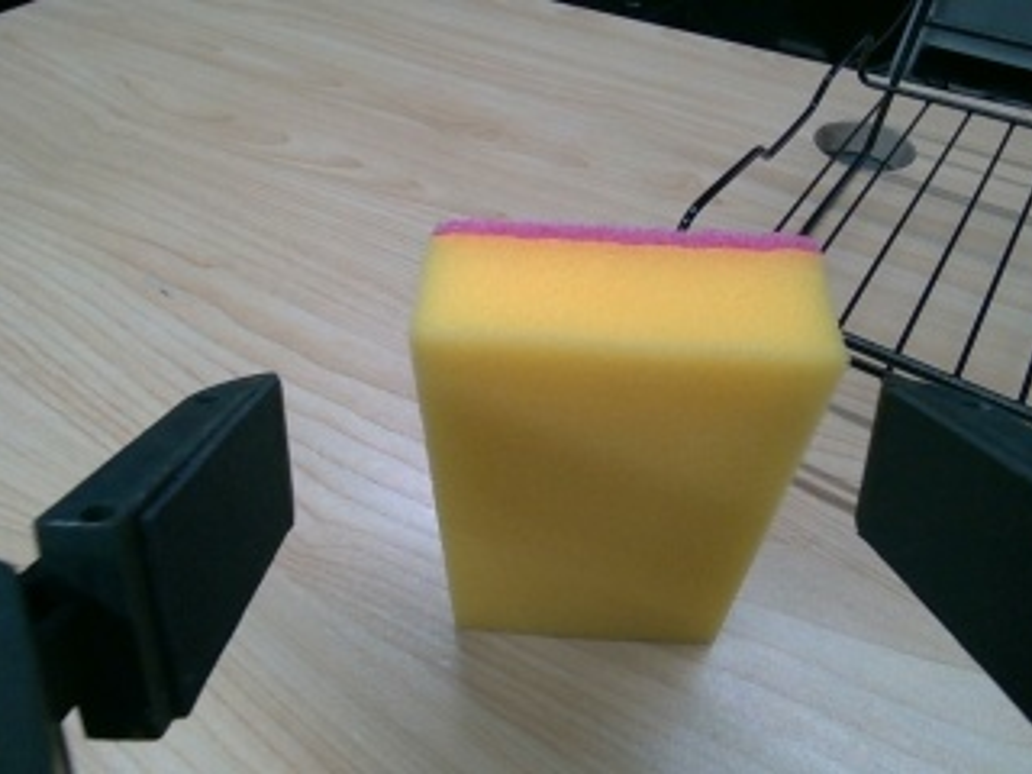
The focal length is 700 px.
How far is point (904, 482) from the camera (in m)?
0.088
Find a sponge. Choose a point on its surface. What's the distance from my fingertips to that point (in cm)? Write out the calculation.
Where the fingertips would meet: pixel (573, 427), depth ≈ 11.2 cm
Sponge: pixel (617, 427), depth ≈ 12.3 cm
Forward = object depth − fingertip depth = 12.3 − 11.2 = 1.1 cm
Right of the fingertips ≈ 0.9 cm
Down from the fingertips ≈ 0.1 cm
Distance = √(forward² + right² + down²) = √(1.1² + 0.9² + 0.1²) = 1.4 cm
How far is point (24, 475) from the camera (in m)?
0.225
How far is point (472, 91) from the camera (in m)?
0.400
